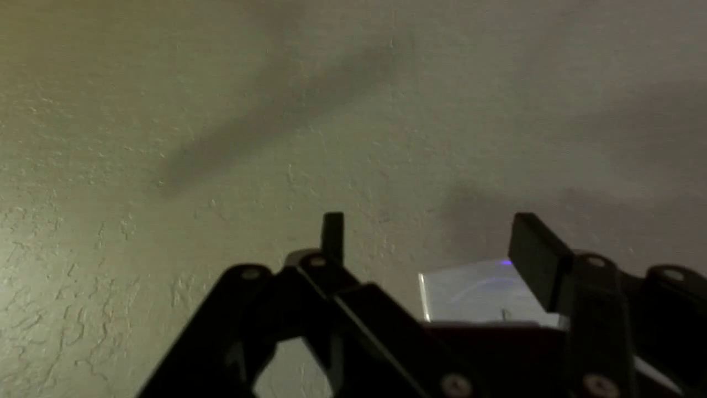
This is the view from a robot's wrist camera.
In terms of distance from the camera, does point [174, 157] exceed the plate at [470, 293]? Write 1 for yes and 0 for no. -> 1
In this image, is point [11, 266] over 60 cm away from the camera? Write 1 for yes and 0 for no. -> 0
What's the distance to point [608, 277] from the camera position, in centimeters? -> 11.3 cm.
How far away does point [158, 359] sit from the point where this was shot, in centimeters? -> 26.0 cm.
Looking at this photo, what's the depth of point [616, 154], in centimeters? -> 24.2 cm.
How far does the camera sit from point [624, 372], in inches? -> 2.8 in.
